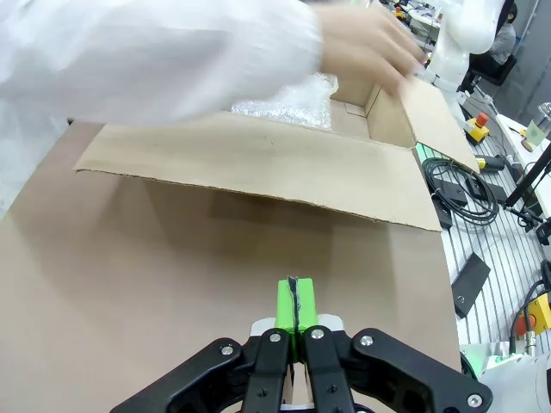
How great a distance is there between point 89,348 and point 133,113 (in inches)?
8.76

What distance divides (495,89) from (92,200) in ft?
15.295

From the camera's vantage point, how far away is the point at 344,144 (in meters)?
0.321

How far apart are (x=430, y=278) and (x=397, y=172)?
0.501 ft

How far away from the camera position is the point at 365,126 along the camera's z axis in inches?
20.92

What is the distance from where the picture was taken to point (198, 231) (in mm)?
349

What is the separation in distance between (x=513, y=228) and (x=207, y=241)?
30.86 inches

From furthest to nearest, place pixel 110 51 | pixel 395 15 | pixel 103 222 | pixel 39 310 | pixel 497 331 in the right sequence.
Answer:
pixel 395 15, pixel 497 331, pixel 103 222, pixel 39 310, pixel 110 51

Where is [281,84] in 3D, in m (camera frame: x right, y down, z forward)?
(0.005, -0.092, 0.215)

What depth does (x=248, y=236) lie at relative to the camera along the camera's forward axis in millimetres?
355

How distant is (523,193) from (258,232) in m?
0.594

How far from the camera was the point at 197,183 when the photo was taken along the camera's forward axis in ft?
0.794

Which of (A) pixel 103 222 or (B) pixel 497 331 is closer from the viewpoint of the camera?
(A) pixel 103 222

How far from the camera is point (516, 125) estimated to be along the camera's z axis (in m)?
0.933

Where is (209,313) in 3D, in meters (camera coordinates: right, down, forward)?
(-0.064, 0.101, 0.292)

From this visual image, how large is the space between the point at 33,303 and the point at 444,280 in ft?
1.613

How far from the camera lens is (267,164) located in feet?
0.899

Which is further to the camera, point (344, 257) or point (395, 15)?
point (395, 15)

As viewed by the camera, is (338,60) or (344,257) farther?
(344,257)

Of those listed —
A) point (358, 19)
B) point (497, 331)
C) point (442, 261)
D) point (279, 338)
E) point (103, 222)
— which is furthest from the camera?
point (497, 331)

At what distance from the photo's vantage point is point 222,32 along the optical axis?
18.2 cm

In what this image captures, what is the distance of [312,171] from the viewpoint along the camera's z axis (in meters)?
0.278

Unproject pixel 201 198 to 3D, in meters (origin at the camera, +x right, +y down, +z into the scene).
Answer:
(-0.090, -0.015, 0.378)
